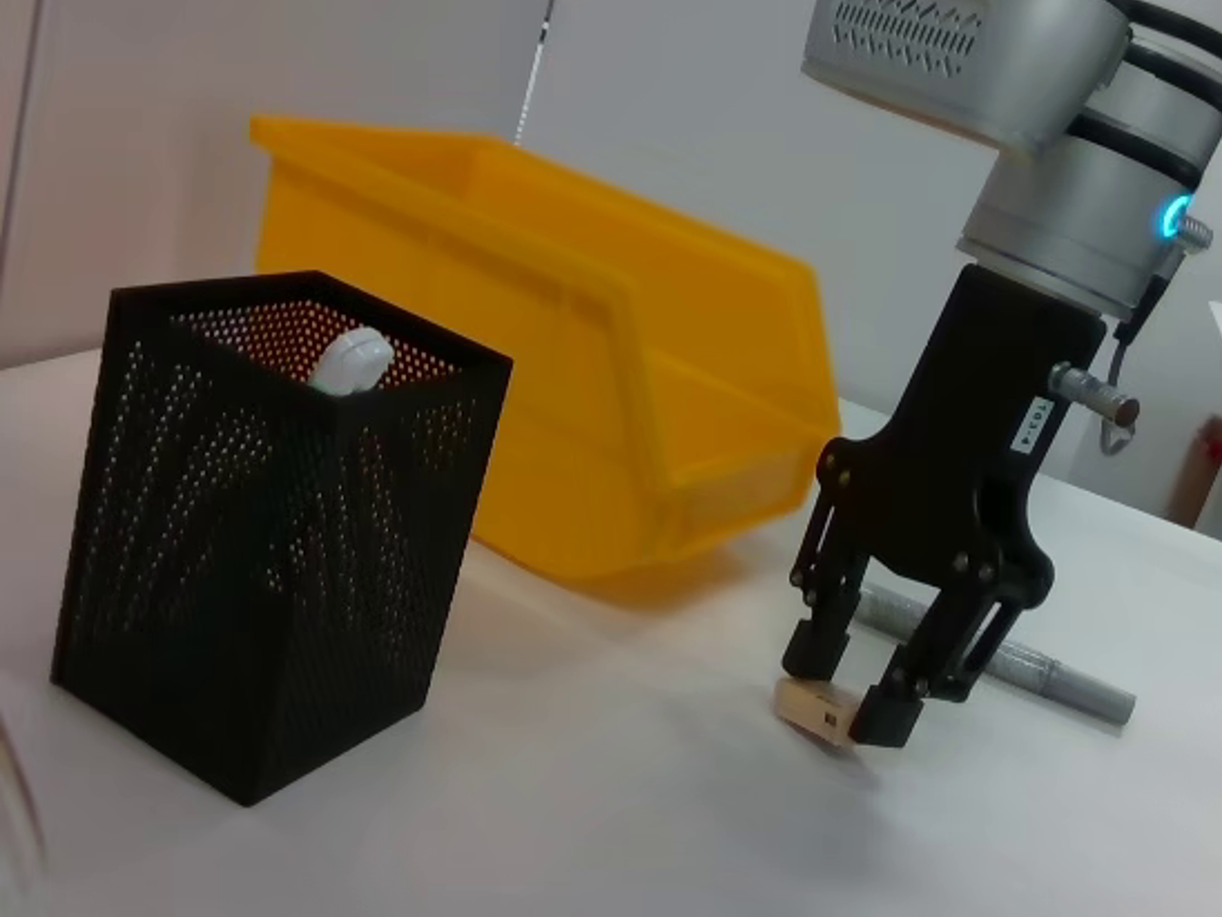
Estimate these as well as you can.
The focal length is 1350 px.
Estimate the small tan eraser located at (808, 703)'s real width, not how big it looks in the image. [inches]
The small tan eraser located at (808, 703): about 0.7 inches.
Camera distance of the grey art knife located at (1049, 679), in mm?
The depth is 523 millimeters.
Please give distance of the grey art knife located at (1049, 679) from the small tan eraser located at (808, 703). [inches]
I get 5.0 inches.
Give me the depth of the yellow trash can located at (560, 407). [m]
Around 0.474 meters.
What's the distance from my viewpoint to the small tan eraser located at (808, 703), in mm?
I'd say 444 millimeters.
